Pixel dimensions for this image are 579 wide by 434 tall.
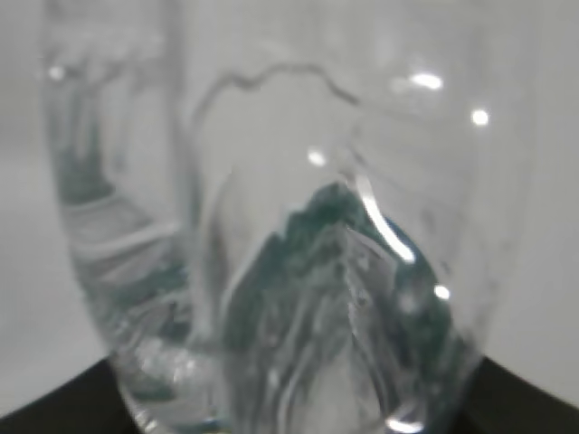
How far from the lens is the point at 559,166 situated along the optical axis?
0.365 metres

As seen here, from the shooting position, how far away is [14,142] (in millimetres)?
208

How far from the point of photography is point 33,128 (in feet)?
0.715

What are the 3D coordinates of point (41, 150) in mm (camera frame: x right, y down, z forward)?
(-124, -25, 222)

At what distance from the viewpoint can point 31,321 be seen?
221mm

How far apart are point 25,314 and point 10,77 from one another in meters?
0.112

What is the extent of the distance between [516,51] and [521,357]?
250 mm

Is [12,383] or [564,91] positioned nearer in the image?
[12,383]

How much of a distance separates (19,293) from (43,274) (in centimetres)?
1.5

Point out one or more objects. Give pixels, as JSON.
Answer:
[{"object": "Nongfu Spring water bottle", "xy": [272, 245]}]

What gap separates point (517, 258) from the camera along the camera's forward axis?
35.3 centimetres

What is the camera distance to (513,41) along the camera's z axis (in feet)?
1.220

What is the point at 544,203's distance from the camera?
365 millimetres

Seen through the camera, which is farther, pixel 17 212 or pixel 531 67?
pixel 531 67

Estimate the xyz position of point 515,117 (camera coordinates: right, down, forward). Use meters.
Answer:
(0.186, -0.069, 0.373)

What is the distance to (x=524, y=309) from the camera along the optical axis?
0.354 metres
